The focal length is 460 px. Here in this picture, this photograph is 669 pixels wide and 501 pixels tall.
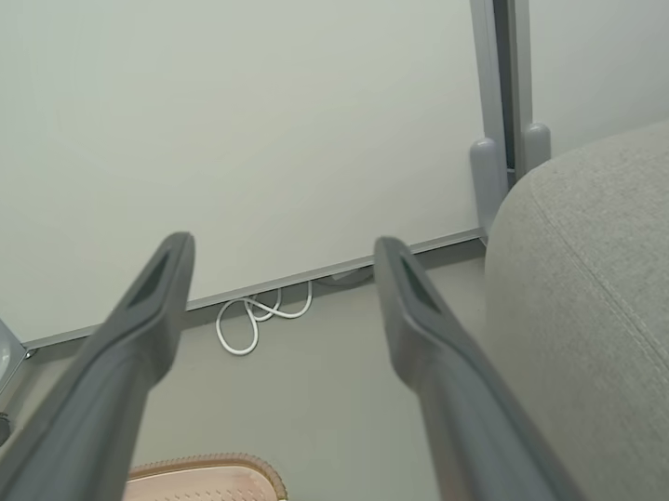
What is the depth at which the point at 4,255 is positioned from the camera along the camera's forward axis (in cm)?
74.5

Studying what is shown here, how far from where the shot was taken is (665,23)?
0.632 m

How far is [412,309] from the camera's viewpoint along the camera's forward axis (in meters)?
0.087

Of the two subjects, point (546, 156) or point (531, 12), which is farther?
point (546, 156)

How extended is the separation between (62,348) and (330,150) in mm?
752

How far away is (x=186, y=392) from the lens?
77.1 centimetres

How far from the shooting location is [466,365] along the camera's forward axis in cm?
7.6

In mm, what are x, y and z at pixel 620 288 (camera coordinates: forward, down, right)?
(298, 23, 176)

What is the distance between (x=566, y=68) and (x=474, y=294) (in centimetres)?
37.0

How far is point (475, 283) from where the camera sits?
81.0 cm

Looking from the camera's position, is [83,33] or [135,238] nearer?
[83,33]

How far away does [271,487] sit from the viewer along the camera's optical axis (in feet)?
1.492

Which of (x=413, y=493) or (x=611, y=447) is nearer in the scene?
(x=611, y=447)

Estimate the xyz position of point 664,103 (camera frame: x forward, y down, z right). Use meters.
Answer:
(0.701, -0.220, 0.491)

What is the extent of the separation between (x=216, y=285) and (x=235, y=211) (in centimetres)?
16.5

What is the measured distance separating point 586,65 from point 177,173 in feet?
2.039

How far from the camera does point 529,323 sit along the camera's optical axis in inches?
14.94
